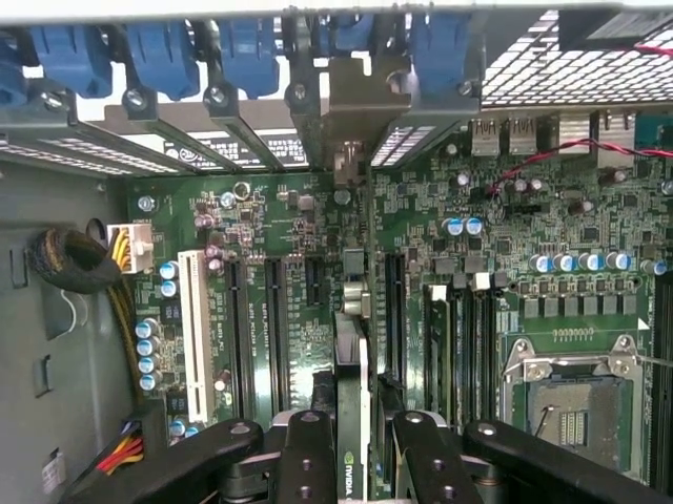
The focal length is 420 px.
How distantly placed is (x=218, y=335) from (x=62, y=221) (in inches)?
3.49

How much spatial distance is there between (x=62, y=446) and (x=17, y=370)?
0.142ft

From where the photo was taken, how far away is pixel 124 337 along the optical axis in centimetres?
21.1

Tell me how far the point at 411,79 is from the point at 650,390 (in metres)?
0.226

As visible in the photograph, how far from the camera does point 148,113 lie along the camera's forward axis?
10.3cm

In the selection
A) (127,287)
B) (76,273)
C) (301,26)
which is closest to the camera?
(301,26)

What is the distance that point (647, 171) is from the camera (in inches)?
8.39

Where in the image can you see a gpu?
(352, 421)

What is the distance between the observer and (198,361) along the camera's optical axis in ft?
0.681

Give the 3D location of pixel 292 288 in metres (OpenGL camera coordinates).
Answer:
(-0.022, -0.016, -0.215)

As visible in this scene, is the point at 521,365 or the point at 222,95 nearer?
the point at 222,95

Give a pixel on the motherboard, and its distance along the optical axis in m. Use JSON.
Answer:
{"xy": [505, 210], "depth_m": 0.210}

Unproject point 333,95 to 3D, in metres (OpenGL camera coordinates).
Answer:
(0.000, 0.040, -0.102)

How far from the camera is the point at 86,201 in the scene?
0.187 m

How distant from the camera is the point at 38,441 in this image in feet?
0.506

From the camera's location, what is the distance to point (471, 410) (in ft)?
0.722

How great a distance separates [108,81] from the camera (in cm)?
9.6

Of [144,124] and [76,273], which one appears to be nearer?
[144,124]

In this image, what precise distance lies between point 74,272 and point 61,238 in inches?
0.58
